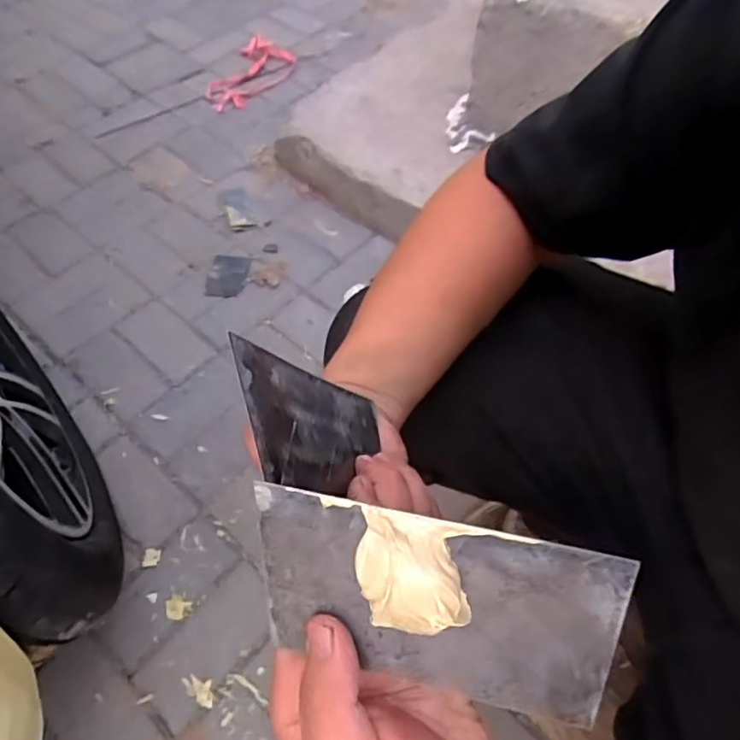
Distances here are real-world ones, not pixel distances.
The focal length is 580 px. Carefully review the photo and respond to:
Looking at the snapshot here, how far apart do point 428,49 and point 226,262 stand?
0.68 m

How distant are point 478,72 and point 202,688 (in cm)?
104.9

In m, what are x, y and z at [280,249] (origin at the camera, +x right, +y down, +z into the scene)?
(-0.173, -0.232, 1.125)

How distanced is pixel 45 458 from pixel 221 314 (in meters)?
0.44

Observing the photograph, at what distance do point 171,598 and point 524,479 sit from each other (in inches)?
21.72

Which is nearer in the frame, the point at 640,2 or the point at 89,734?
the point at 89,734

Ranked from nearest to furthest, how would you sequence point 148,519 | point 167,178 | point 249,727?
1. point 249,727
2. point 148,519
3. point 167,178

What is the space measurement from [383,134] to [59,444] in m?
0.80

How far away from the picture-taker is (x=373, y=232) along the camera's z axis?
44.28 inches

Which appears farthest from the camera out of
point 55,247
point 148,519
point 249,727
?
point 55,247

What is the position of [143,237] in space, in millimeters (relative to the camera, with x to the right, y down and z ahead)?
(-449, -264, 1157)

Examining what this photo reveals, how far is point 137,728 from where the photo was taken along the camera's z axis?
2.300 feet

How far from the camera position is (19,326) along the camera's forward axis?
1026 mm

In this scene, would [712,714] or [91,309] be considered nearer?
[712,714]

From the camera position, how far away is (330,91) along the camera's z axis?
1.19 m

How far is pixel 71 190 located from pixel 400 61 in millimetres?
768

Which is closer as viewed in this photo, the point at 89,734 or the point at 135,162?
the point at 89,734

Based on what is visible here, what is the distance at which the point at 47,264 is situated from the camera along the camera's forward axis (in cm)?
111.0

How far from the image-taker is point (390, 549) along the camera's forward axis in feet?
0.68

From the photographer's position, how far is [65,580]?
50.5 cm

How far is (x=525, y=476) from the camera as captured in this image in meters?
0.45

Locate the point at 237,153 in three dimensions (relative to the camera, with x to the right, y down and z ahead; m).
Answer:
(-0.296, -0.486, 1.306)

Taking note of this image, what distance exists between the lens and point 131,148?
51.91 inches
